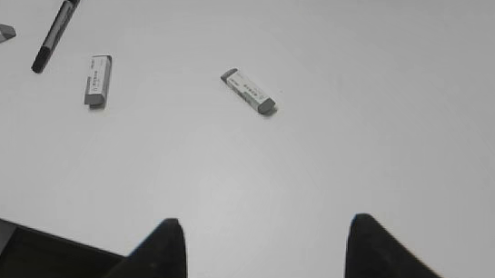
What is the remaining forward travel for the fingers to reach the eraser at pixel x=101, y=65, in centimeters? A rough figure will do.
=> The eraser at pixel x=101, y=65 is 33 centimeters ahead.
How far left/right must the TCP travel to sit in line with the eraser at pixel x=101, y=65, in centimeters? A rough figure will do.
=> 15 centimeters to the left or so.
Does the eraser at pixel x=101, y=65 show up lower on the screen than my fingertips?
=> No.
